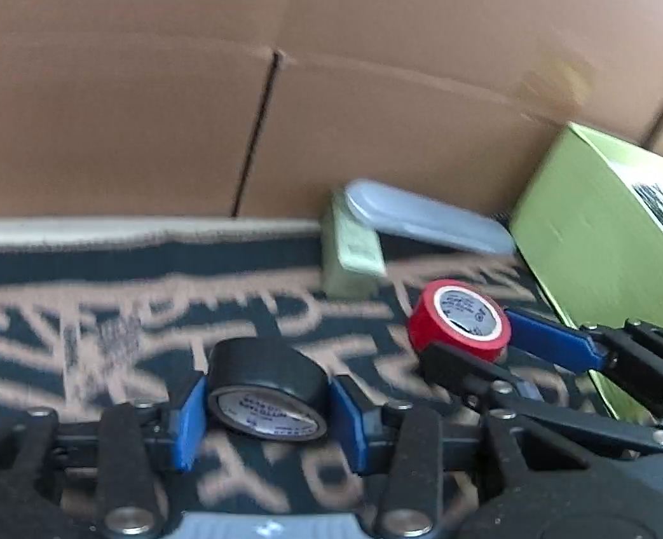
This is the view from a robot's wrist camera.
Work out how far the spot at 13,94 is from the camera's viewpoint. Give it in centimeters. Roughly is fine. 15 centimetres
Depth to the spot at 290,61, please. Give it in centimeters. Roughly is fine. 19 centimetres
Is the spot at 260,174 or the spot at 74,107 the nearer one? The spot at 74,107
